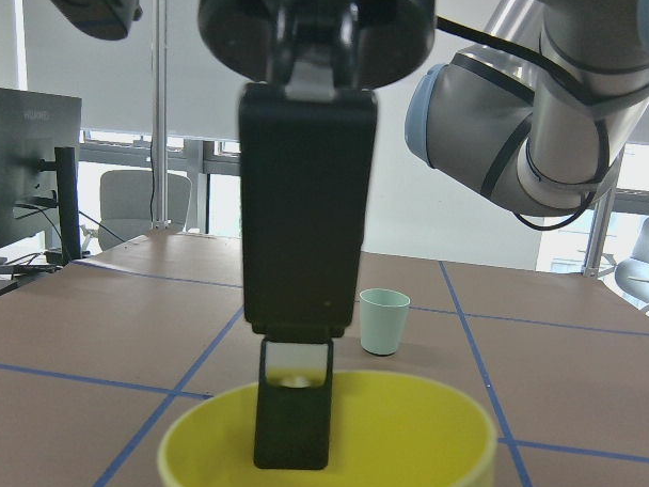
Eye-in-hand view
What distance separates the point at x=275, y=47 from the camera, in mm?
117 millimetres
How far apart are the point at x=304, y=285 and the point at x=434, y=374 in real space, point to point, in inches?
25.0 inches
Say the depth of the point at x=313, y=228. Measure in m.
0.108 metres
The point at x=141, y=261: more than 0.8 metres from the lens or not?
Yes
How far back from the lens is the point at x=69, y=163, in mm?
1110 millimetres
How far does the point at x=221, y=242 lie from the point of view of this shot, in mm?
1304 millimetres
